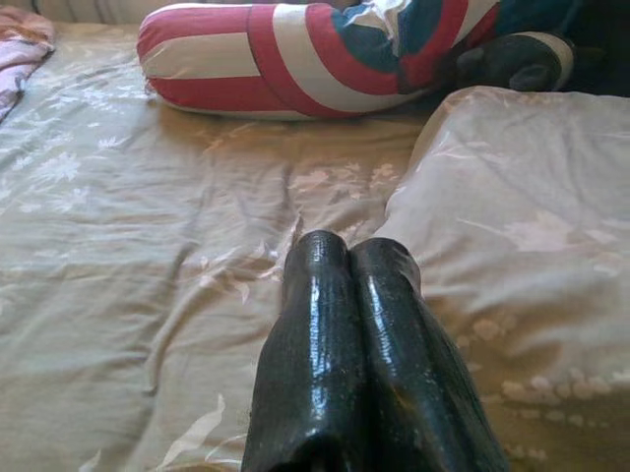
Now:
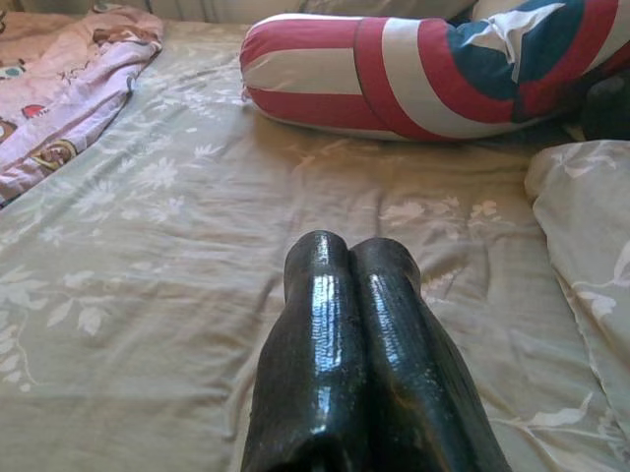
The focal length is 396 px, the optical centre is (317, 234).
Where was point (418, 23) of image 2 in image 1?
[305, 7]
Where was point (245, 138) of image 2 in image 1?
[151, 128]
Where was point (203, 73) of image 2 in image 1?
[102, 71]
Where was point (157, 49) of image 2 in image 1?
[49, 50]
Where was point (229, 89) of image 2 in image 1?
[132, 85]
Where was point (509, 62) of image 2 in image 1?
[388, 38]
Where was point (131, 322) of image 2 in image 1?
[37, 305]
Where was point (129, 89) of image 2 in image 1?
[18, 89]
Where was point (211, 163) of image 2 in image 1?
[116, 154]
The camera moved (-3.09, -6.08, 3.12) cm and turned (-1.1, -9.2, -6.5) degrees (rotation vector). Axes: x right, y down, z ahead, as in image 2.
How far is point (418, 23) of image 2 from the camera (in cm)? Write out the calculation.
Same point in image 1: (305, 7)
Lens distortion: small
With the camera's turn undone = (305, 7) rotated by (1.1, 9.2, 6.5) degrees = (396, -3)
Parallax in y = -3 − 23 = -26 px
Pixels from centre = -3 − 234 = -237 px
Depth = (focal length × move down − pixels from centre × move ahead) / parallax = (396 × (-6.08) − (-237) × 3.12) / (-26) = (-2407.68 − (-739.44)) / (-26) = -1668.24 / (-26) = 64.2 cm
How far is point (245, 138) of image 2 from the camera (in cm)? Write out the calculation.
Same point in image 1: (151, 128)
Lens distortion: small
With the camera's turn undone = (151, 128) rotated by (1.1, 9.2, 6.5) degrees = (233, 111)
Parallax in y = 111 − 138 = -27 px
Pixels from centre = 111 − 234 = -123 px
Depth = (focal length × move down − pixels from centre × move ahead) / parallax = (396 × (-6.08) − (-123) × 3.12) / (-27) = (-2407.68 − (-383.76)) / (-27) = -2023.92 / (-27) = 75.0 cm
